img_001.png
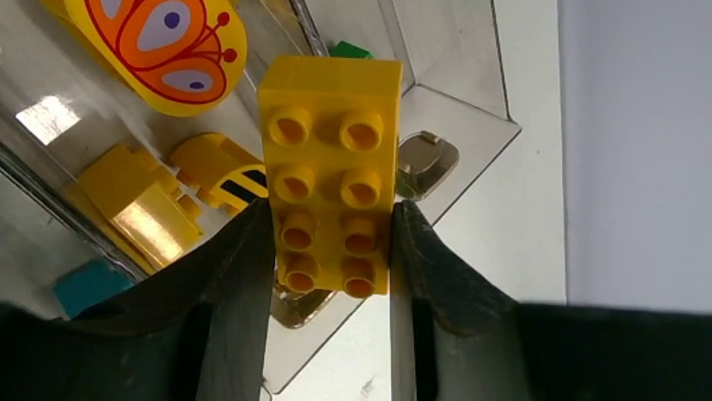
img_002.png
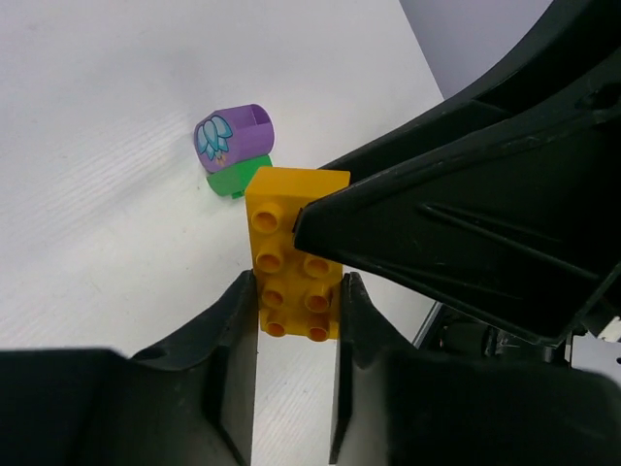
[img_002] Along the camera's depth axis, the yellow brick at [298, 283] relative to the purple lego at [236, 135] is closer.
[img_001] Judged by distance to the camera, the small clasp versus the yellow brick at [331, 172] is farther.
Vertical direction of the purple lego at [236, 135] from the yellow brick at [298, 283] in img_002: up
